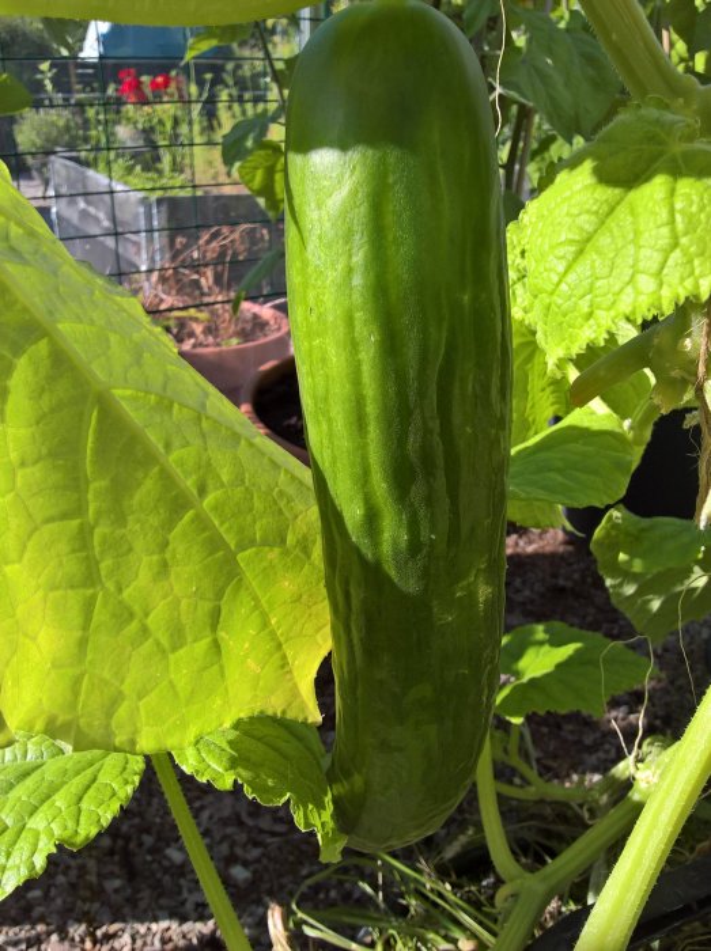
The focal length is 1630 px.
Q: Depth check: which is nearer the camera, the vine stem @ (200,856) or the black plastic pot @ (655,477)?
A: The vine stem.
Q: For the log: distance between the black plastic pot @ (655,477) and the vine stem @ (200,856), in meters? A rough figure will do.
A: 0.45 meters.
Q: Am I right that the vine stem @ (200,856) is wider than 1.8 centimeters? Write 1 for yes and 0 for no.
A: 0
